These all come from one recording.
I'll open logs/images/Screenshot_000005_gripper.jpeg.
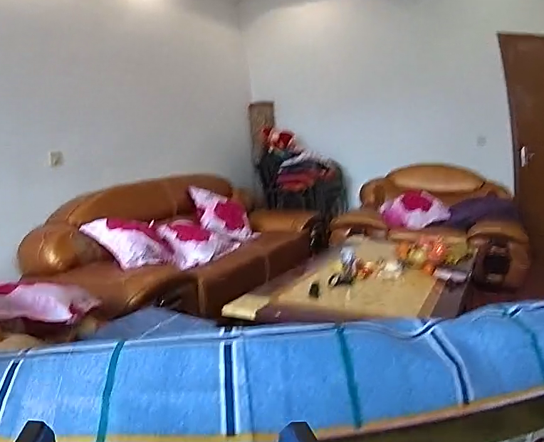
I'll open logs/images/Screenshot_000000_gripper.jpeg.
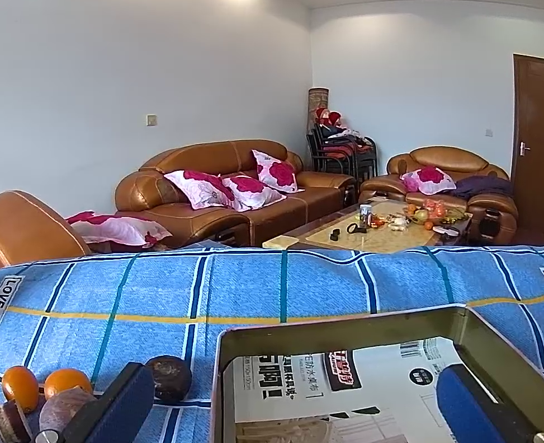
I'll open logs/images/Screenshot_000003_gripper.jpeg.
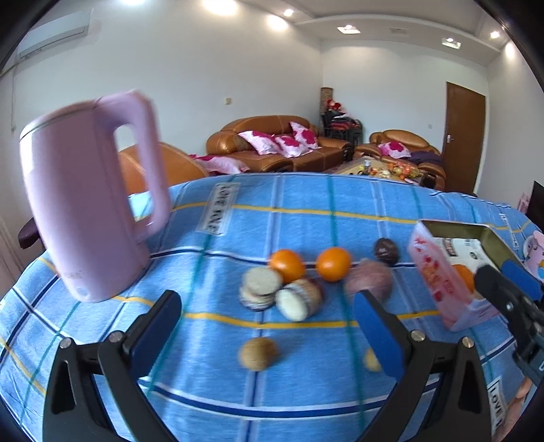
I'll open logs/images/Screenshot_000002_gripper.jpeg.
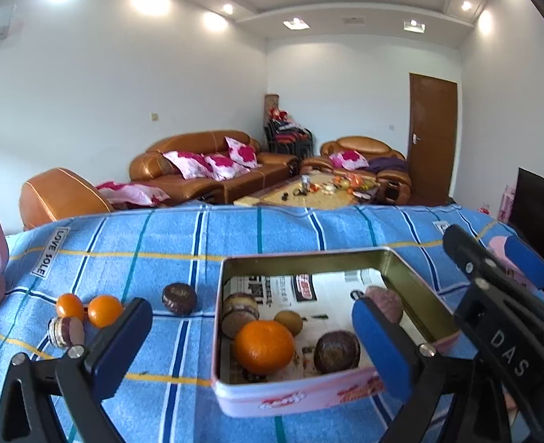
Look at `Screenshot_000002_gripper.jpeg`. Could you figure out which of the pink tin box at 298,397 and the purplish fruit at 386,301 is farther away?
the purplish fruit
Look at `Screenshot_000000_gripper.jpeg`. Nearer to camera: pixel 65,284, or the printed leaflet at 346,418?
the printed leaflet at 346,418
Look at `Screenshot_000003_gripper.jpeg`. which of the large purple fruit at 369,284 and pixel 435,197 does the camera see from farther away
pixel 435,197
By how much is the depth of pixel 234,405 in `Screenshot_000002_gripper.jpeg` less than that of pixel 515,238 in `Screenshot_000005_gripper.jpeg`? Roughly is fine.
2.7 m
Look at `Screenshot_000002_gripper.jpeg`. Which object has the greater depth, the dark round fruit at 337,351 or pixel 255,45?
pixel 255,45
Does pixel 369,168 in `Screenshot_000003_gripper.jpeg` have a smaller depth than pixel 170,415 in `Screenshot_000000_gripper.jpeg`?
no
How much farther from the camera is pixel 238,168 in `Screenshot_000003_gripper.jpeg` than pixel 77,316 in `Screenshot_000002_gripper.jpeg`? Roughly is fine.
1.2 m
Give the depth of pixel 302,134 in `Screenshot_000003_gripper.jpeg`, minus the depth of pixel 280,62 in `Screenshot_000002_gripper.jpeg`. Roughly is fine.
-1.2 m
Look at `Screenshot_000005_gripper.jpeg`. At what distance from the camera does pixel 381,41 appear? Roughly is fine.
4.0 m
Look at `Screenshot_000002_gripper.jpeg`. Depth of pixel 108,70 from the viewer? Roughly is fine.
1.6 m
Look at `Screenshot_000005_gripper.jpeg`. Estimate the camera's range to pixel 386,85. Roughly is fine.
4.0 m
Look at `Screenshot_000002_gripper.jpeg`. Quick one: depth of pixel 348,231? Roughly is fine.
0.3 m
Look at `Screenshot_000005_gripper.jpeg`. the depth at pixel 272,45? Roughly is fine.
4.5 m
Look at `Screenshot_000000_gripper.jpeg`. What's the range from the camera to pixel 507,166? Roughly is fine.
3.3 m
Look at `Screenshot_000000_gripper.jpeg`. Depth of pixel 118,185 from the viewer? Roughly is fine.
2.4 m
